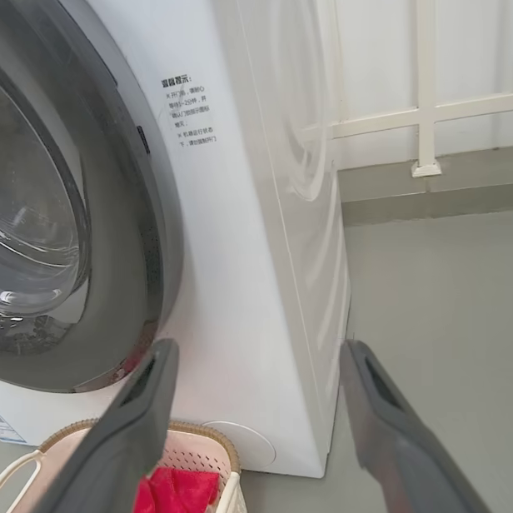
toward the cream basket at column 200, row 450, the camera-relative depth direction for the printed notice: farther
Looking at the image, the cream basket at column 200, row 450 is positioned relative to the printed notice in this vertical direction: down.
